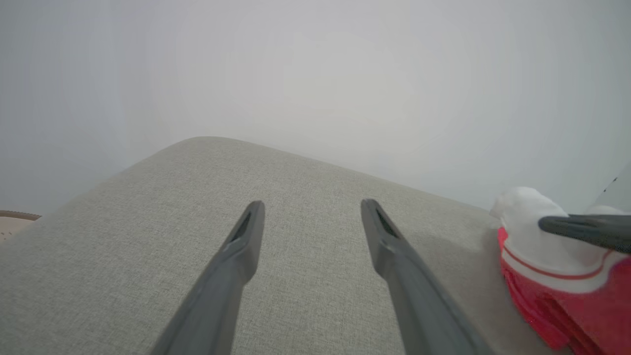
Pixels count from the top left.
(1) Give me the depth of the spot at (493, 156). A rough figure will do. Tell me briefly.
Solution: The distance from the camera to the spot at (493, 156) is 24 in.
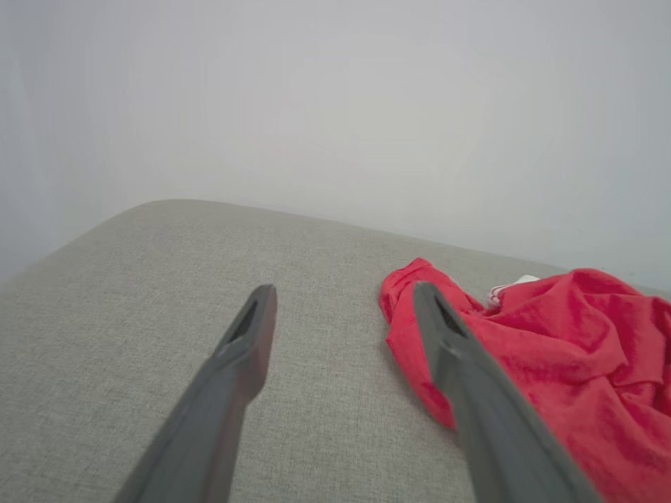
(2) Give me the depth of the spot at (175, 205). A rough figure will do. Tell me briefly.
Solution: The distance from the camera to the spot at (175, 205) is 21 in.
